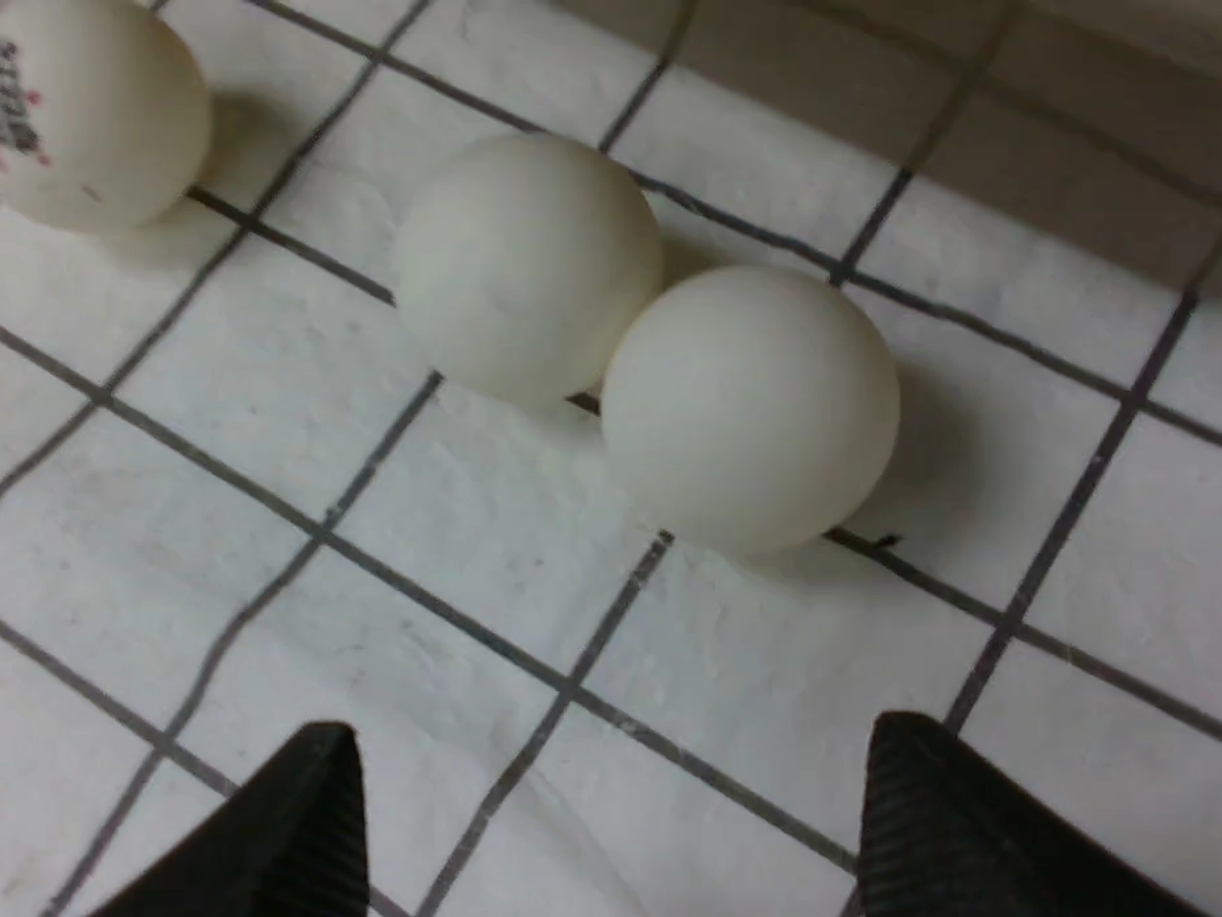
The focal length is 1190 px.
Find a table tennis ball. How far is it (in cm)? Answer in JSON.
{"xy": [528, 235], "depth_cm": 16.4}
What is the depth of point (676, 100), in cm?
21.0
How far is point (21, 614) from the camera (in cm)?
19.0
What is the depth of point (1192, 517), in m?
0.17
